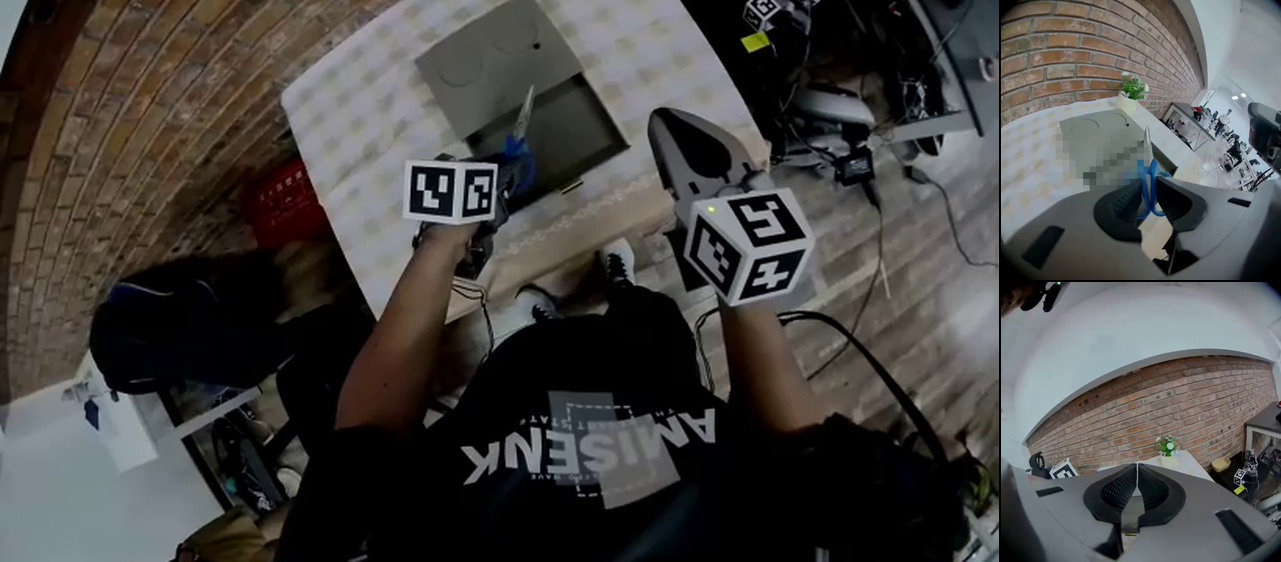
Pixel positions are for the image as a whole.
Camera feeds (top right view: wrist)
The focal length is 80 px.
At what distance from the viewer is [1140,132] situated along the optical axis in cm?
29.1

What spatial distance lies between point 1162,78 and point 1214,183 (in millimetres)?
2509

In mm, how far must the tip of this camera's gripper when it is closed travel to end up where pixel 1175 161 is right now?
260

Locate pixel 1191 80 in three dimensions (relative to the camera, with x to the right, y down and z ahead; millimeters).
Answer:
(785, -938, 998)

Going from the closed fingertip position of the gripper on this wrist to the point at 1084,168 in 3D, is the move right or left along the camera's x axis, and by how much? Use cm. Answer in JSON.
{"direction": "left", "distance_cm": 13.4}

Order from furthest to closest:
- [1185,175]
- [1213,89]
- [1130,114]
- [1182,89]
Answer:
[1213,89] > [1182,89] > [1130,114] > [1185,175]

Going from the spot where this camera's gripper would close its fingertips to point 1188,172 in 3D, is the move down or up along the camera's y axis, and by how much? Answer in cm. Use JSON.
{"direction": "down", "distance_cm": 8.9}

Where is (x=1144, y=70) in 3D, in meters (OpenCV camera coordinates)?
(0.021, -0.453, 0.441)

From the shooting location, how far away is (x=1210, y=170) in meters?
1.777

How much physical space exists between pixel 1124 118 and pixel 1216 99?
5.218 metres

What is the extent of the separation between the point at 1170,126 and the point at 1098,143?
2.954ft

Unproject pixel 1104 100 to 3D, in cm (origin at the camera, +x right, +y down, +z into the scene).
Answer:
(-20.6, -22.4, 41.9)

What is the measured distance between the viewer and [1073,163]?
0.150 m

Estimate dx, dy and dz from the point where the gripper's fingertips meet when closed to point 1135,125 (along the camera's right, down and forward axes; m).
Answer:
(-0.034, -0.104, 0.195)

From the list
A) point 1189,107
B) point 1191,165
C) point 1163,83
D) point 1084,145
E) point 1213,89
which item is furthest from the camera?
point 1213,89

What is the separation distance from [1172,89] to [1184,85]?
36.0 cm

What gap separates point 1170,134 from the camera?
1.492 feet

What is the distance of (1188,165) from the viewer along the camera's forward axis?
0.341 meters

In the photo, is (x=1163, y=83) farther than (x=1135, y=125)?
Yes

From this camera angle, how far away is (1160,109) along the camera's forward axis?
1.036 m

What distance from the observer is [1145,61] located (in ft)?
1.272

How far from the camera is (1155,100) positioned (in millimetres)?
775

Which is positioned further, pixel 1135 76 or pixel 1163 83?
pixel 1163 83

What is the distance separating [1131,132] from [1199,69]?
155.1 centimetres

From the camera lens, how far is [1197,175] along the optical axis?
320 mm

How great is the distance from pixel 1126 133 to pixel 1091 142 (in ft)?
0.348

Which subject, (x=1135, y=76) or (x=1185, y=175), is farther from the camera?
(x=1135, y=76)
